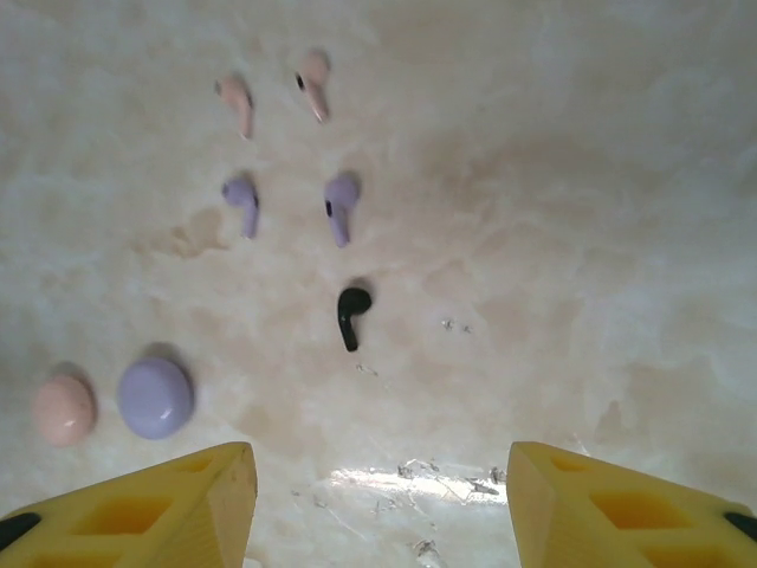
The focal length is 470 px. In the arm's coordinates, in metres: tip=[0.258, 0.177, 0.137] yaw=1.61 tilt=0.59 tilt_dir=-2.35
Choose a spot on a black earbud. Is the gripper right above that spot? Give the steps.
Black earbud: at (356, 301)
Where the gripper would land: (497, 358)
Offset right in the picture ≈ -0.067 m
Offset up in the picture ≈ 0.026 m
Picture right, in the arm's axes = (cos(yaw), sin(yaw)) = (cos(1.61), sin(1.61)) = (-0.039, 0.999)
Picture up, in the arm's axes = (-sin(yaw), cos(yaw)) = (-0.999, -0.039)
Move = offset right × picture right + offset up × picture up = -0.067 × (-0.039, 0.999) + 0.026 × (-0.999, -0.039) = (-0.023, -0.068) m
New position = tip + move = (0.258, 0.177) + (-0.023, -0.068) = (0.235, 0.109) m
Distance to move = √((-0.023)² + (-0.068)²) = 0.072 m
Lined up (within 0.02 m)? 0.072 ≥ 0.02, so no
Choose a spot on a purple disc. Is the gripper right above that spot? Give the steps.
Purple disc: at (156, 402)
Where the gripper would land: (497, 358)
Offset right in the picture ≈ -0.191 m
Offset up in the picture ≈ -0.036 m
Picture right, in the arm's axes = (cos(yaw), sin(yaw)) = (cos(1.61), sin(1.61)) = (-0.039, 0.999)
Picture up, in the arm's axes = (-sin(yaw), cos(yaw)) = (-0.999, -0.039)
Move = offset right × picture right + offset up × picture up = -0.191 × (-0.039, 0.999) + (-0.036) × (-0.999, -0.039) = (0.043, -0.189) m
New position = tip + move = (0.258, 0.177) + (0.043, -0.189) = (0.301, -0.012) m
Distance to move = √(0.043² + (-0.189)²) = 0.194 m
Lined up (within 0.02 m)? 0.194 ≥ 0.02, so no
